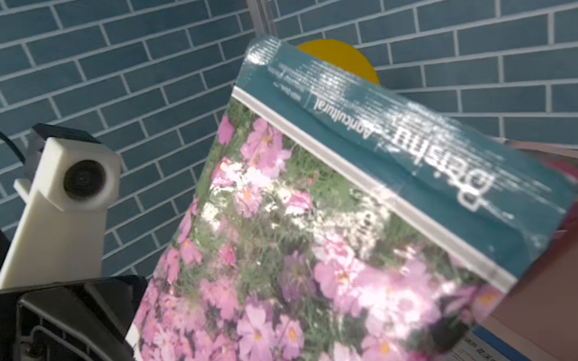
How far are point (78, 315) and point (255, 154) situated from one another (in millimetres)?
121

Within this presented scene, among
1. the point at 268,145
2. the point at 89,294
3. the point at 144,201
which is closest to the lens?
the point at 268,145

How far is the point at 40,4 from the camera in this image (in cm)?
63.9

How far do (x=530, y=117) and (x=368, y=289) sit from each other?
0.574m

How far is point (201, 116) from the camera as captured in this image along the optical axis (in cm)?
83.4

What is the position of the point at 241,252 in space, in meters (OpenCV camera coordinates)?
(-0.017, 0.025, 0.140)

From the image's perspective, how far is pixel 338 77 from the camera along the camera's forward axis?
0.127 metres

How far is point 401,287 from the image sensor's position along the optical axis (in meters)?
0.095

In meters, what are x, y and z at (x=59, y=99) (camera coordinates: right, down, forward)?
(-0.397, -0.128, 0.669)

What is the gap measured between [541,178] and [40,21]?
0.764 m

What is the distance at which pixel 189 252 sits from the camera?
15.9cm

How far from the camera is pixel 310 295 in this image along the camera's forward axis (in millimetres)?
114

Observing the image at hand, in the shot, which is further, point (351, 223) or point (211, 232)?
point (211, 232)

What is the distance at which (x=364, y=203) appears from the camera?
4.21 inches

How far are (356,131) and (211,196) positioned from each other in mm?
67

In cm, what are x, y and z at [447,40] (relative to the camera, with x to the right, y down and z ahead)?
(24.7, -20.1, 60.2)

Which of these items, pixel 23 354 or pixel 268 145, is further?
pixel 23 354

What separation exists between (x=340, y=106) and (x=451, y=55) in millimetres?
559

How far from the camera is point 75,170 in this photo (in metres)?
0.203

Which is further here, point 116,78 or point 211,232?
point 116,78

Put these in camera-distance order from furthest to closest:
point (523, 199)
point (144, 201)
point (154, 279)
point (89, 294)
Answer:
1. point (144, 201)
2. point (89, 294)
3. point (154, 279)
4. point (523, 199)

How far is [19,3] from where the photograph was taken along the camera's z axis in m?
0.622

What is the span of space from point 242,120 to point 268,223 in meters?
0.042
